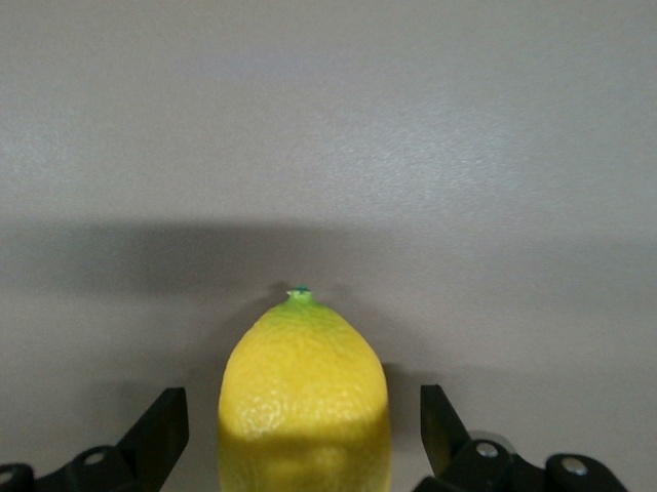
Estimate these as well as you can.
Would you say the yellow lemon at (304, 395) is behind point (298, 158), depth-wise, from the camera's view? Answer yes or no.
no
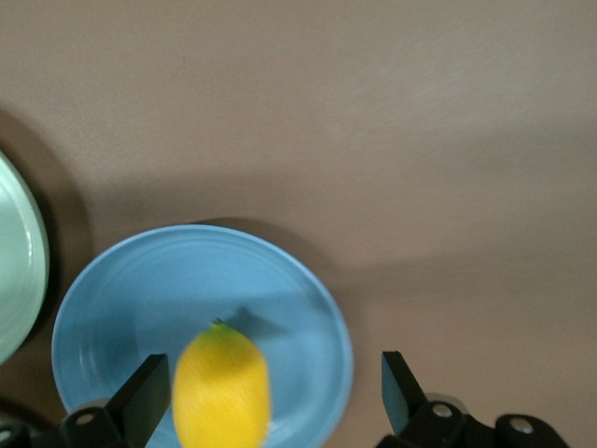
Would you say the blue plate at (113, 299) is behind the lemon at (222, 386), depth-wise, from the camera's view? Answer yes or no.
yes
